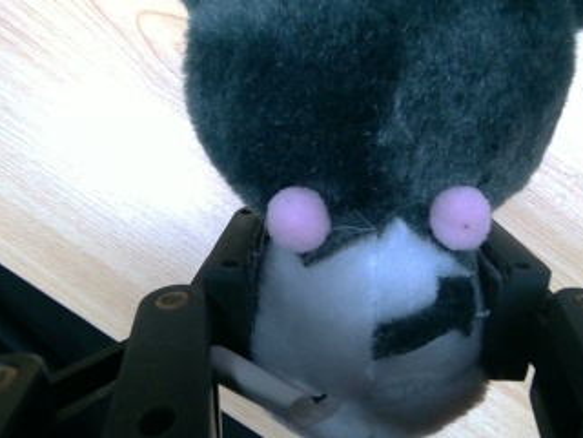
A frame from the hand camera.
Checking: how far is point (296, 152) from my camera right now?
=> approx. 71 millimeters
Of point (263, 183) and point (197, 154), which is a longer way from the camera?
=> point (197, 154)
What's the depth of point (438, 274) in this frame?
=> approx. 75 millimeters
